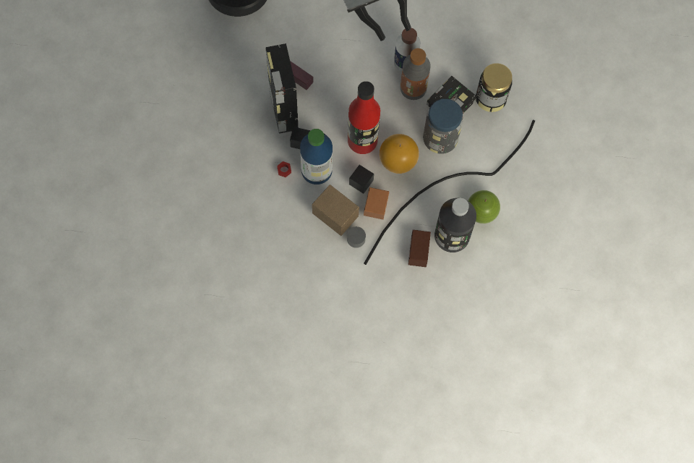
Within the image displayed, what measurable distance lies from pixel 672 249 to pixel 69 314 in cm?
116.2

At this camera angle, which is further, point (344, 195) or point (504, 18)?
point (504, 18)

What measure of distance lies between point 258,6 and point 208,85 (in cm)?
19.8

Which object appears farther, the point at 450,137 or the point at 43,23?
the point at 43,23

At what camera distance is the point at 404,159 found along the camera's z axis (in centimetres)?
241.1

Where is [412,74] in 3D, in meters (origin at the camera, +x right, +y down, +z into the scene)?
(0.127, -0.303, 2.429)

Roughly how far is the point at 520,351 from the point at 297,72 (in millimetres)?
708

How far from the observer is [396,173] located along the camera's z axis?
2.444 metres

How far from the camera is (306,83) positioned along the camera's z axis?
2504 mm

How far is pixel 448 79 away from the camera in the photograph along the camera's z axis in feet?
8.252

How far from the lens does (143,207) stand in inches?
95.99

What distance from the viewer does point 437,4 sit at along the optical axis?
2599 mm

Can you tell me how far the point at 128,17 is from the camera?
8.458 ft

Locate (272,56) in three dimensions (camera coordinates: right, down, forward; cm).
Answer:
(-14.0, -32.6, 234.0)

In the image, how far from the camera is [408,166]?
242.2 cm

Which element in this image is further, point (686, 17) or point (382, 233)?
point (686, 17)

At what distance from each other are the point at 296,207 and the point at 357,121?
22.0 centimetres

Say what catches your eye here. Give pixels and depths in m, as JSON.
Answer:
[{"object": "jar", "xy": [442, 126], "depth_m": 2.377}, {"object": "nut", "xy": [284, 165], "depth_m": 2.465}]
